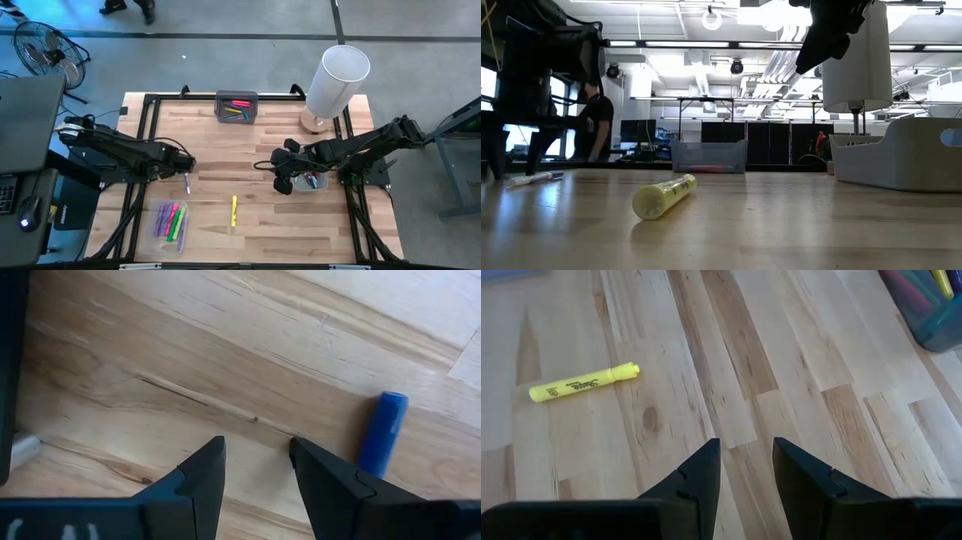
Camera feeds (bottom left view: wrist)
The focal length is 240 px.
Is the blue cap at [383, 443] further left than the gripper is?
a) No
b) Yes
a) No
